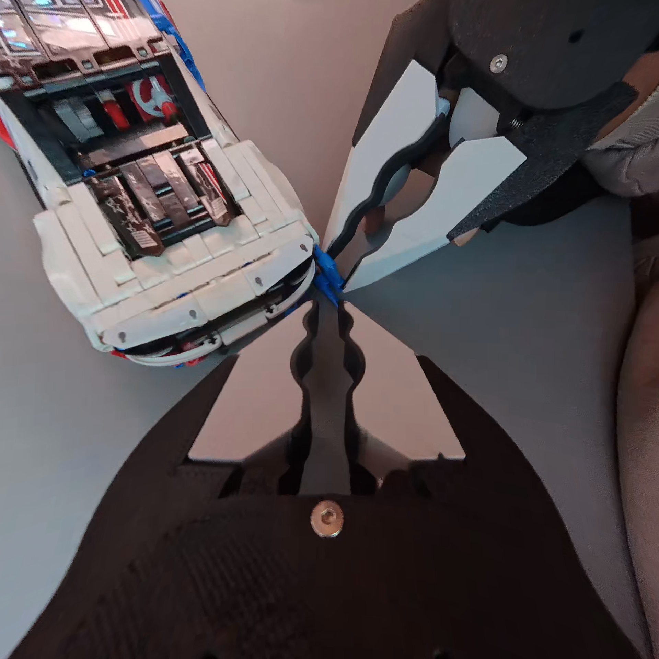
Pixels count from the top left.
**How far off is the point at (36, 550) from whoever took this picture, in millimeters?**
about 126 millimeters

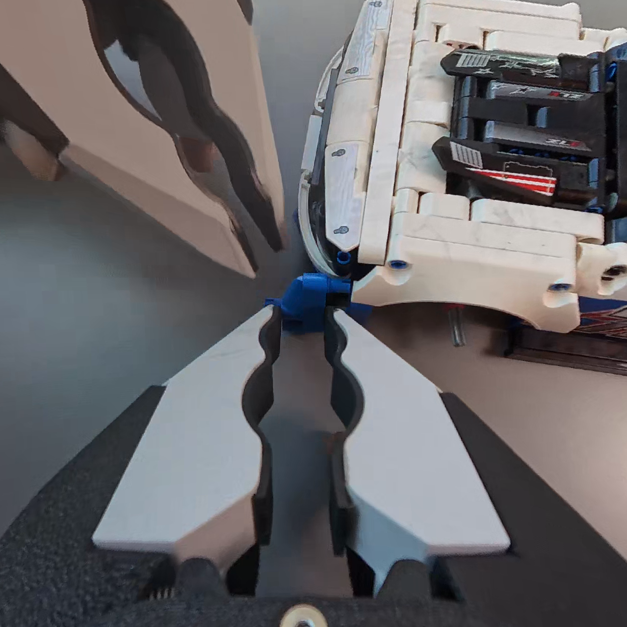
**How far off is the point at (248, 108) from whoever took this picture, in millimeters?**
about 127 millimeters

